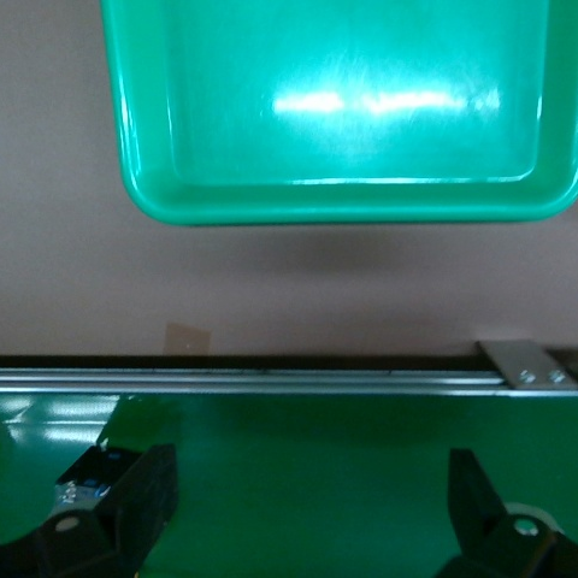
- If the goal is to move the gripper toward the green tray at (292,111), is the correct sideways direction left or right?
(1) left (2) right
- 1
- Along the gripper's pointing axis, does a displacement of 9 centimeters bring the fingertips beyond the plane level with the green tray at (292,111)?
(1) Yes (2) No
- 2
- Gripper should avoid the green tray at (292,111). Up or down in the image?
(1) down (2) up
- 1
